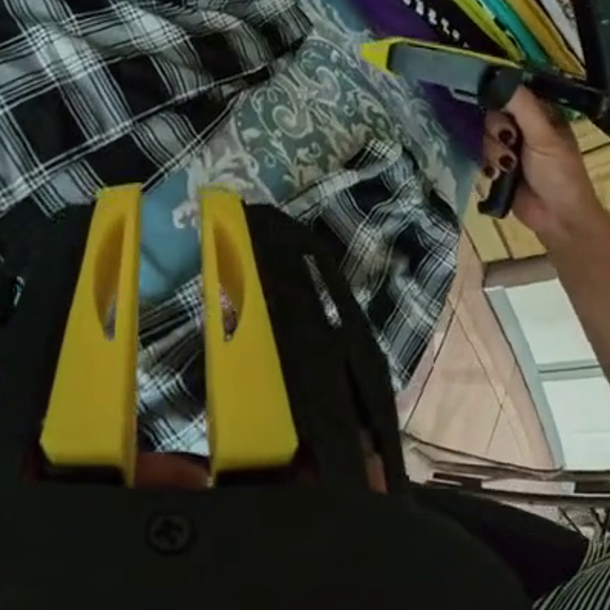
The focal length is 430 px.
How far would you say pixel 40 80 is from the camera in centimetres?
26.3

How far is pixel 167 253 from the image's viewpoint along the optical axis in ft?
1.125

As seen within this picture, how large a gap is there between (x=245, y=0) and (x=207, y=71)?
120 mm

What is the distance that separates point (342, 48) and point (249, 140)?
0.856 ft

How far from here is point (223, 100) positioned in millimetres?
385

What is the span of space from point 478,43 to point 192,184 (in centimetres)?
54.3

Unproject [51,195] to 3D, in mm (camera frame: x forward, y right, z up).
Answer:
(271, -184, 77)

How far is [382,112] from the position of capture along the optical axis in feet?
1.902

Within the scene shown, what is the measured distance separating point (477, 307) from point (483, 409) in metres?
0.588

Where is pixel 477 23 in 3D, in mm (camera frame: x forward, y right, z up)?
(572, 299, 405)

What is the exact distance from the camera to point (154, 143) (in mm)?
333

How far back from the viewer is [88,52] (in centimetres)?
28.7

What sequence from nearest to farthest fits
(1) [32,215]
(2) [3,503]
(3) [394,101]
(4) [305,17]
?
(2) [3,503] → (1) [32,215] → (4) [305,17] → (3) [394,101]

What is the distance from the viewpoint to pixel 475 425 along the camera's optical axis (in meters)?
2.424

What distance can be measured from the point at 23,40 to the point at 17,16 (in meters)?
0.029

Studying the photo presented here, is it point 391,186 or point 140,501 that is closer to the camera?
point 140,501

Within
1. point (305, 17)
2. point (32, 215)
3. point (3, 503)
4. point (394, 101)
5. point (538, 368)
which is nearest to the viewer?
point (3, 503)

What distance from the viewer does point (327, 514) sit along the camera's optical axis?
0.060m

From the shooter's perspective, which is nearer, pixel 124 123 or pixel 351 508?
pixel 351 508

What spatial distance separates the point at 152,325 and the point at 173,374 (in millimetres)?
42

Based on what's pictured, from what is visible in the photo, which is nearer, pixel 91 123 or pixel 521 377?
pixel 91 123

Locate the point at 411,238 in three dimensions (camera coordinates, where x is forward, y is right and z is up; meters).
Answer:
(0.551, 0.137, 0.079)

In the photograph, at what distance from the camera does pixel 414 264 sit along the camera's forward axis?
0.552m
